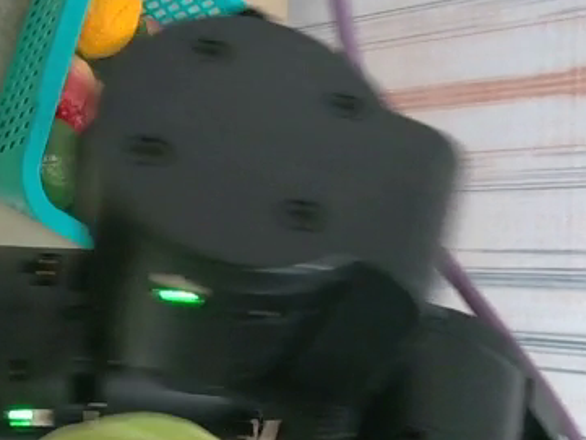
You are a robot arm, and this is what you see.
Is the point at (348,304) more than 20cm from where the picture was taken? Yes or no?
No
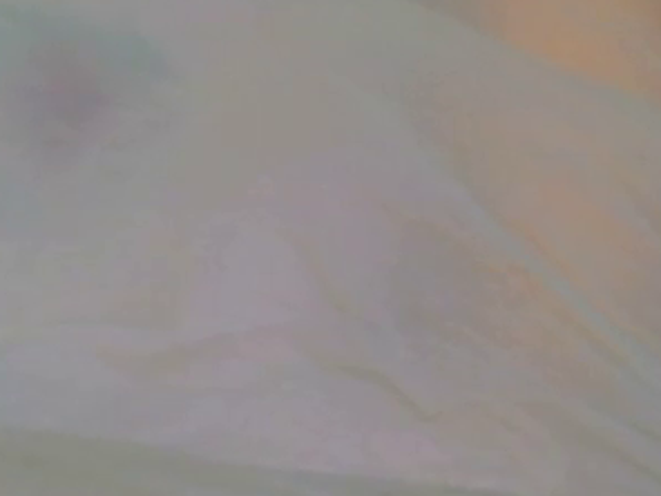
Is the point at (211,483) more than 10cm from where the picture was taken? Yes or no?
Yes
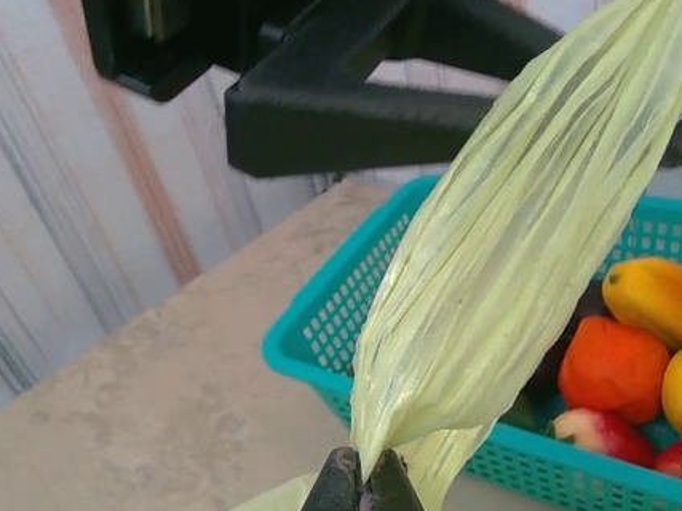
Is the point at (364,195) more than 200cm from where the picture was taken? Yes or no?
No
